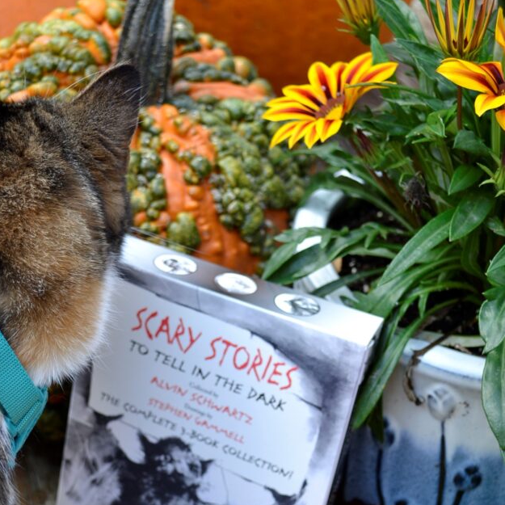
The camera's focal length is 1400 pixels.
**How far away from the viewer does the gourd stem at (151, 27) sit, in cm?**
91.3 centimetres

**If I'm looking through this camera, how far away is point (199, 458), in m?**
0.813 metres

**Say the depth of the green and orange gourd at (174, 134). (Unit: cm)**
92.2 centimetres

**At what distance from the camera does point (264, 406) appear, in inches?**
31.0 inches

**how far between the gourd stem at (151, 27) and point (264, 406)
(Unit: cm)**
28.0 centimetres

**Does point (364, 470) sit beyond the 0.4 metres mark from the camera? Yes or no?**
Yes

